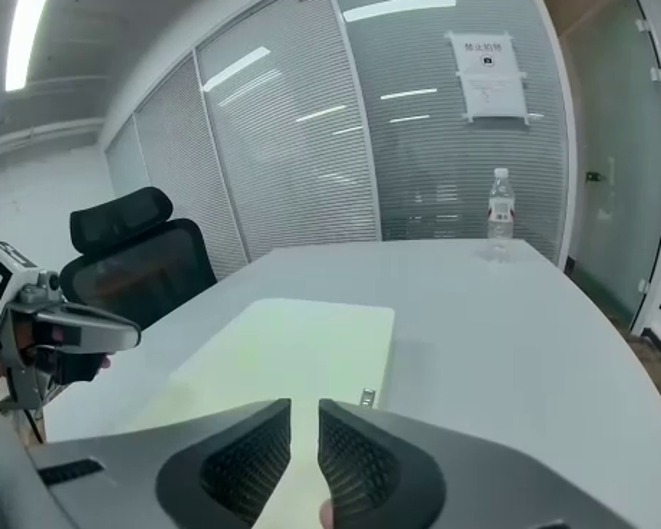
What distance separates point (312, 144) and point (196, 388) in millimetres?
1367

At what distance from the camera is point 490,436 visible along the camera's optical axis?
14.7 cm

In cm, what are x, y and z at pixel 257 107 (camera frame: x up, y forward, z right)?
(105.2, 126.1, -44.5)

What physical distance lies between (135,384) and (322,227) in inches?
50.44

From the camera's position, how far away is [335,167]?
1.260 meters

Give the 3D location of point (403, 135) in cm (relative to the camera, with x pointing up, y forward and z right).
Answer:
(68.8, 108.9, 38.9)

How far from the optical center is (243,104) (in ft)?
4.196

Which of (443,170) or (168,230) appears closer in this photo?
(168,230)

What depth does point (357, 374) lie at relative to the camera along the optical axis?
19.0 cm

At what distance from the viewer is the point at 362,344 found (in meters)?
0.232

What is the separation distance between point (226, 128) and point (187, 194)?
2.323 feet

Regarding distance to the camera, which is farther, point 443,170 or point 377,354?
point 443,170

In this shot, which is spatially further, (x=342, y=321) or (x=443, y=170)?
(x=443, y=170)

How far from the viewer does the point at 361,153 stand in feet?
3.895

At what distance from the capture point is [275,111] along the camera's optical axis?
4.066 feet

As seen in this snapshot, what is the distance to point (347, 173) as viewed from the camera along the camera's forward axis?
1.252 m

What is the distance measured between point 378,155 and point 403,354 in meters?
1.159

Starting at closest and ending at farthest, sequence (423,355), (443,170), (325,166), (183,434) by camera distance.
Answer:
1. (183,434)
2. (423,355)
3. (443,170)
4. (325,166)

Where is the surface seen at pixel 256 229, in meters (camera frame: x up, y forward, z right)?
(0.277, 1.595, -0.554)

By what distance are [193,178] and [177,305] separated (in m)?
1.475

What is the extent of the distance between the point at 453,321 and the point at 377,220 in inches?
40.18

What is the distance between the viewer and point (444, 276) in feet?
1.581

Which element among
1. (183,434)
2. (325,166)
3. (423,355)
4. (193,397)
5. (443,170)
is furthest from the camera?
(325,166)
